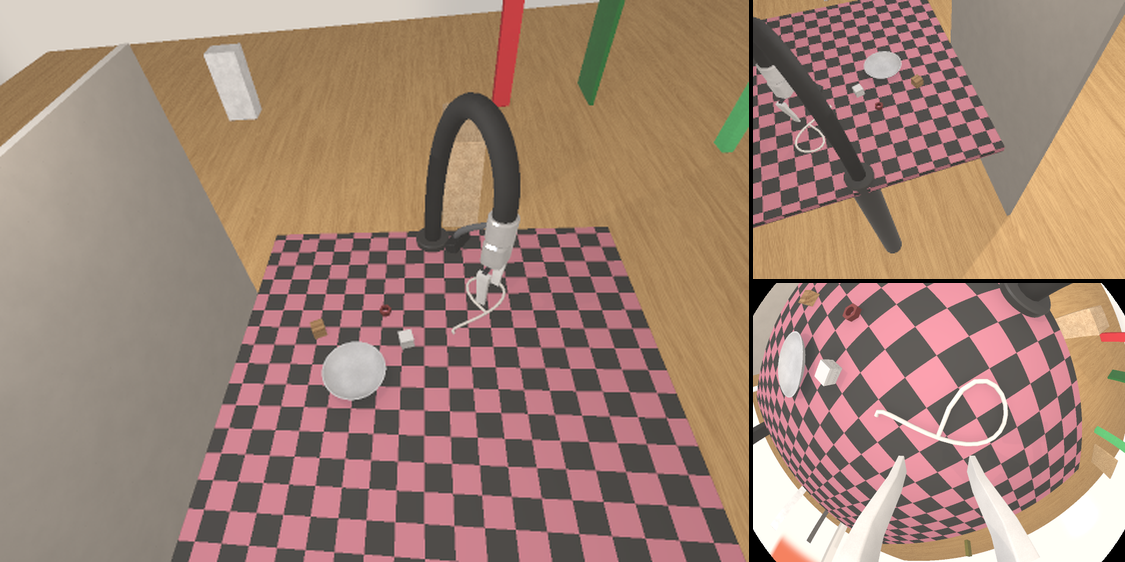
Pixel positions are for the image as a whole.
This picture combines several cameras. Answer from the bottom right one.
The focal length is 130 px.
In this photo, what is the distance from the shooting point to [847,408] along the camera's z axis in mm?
185

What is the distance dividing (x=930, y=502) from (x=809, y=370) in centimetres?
37.2

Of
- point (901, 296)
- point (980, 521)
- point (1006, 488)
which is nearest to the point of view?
point (901, 296)

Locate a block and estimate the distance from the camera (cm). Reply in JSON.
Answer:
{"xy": [827, 372], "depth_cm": 13.4}

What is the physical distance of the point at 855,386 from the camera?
172mm

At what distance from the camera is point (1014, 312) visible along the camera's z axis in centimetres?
12.6

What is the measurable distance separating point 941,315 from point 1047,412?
0.748 feet

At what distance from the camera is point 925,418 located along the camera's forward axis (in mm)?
188

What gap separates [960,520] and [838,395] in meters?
0.393

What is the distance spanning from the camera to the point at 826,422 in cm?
19.5

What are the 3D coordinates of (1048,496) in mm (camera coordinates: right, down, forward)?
(1849, 1241, 1467)

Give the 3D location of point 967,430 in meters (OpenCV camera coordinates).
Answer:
(0.042, 0.012, 0.192)

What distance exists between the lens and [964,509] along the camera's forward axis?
0.861ft

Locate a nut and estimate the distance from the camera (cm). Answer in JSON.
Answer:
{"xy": [849, 311], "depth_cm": 12.3}

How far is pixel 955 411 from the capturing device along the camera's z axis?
7.20 inches

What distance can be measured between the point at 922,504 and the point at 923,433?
0.599ft

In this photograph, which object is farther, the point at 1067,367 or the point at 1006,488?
the point at 1006,488

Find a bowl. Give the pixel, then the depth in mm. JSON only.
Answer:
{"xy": [798, 368], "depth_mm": 150}

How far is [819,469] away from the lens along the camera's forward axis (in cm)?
24.5

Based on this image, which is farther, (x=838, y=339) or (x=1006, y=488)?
(x=1006, y=488)
